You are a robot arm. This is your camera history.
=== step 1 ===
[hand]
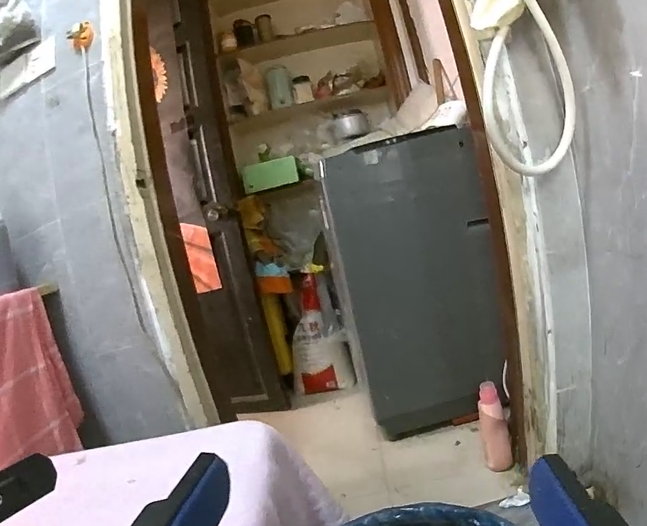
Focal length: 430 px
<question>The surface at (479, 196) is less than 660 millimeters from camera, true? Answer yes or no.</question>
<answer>No</answer>
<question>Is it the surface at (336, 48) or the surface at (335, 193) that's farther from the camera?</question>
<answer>The surface at (336, 48)</answer>
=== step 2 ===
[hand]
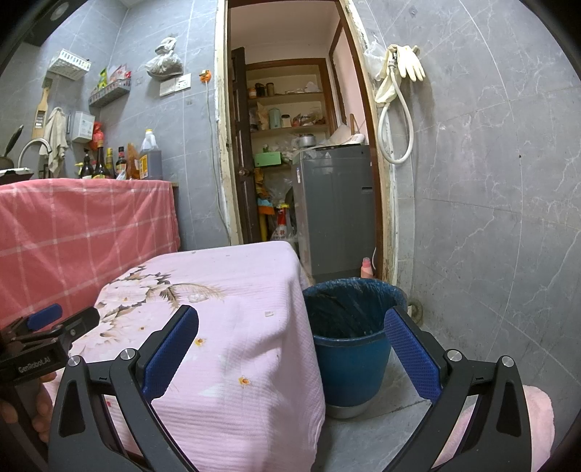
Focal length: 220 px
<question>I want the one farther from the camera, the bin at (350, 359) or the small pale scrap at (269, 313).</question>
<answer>The bin</answer>
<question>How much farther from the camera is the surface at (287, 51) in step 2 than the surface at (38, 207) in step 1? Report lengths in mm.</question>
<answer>989 millimeters</answer>
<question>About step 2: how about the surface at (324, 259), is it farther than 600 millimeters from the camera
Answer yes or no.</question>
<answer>Yes</answer>
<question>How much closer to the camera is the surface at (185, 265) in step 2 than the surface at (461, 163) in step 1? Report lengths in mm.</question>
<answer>584 millimeters</answer>
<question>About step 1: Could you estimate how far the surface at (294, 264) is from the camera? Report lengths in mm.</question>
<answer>Approximately 1867 millimeters</answer>
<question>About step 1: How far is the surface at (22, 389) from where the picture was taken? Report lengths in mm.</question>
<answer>Approximately 575 millimeters</answer>
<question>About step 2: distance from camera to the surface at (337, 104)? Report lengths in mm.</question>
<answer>Approximately 1839 millimeters</answer>
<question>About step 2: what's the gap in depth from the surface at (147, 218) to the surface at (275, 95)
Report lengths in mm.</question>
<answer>Approximately 1257 millimeters</answer>
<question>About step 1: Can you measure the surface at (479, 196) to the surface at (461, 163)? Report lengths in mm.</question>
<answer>Approximately 104 millimeters</answer>
